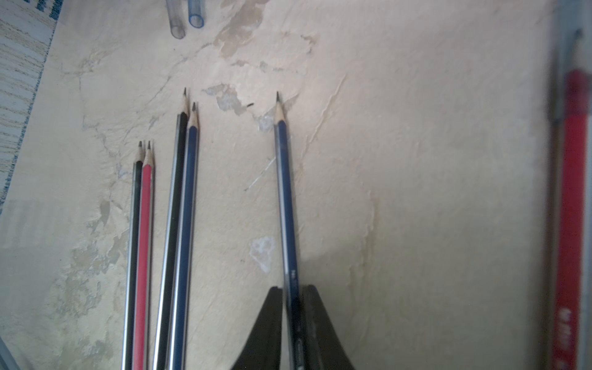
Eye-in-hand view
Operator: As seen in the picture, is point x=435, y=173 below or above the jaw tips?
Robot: above
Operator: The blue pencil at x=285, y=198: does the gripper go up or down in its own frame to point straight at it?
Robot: up
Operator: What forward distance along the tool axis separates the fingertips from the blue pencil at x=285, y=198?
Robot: 2.9 cm
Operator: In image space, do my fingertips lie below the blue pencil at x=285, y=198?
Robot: yes
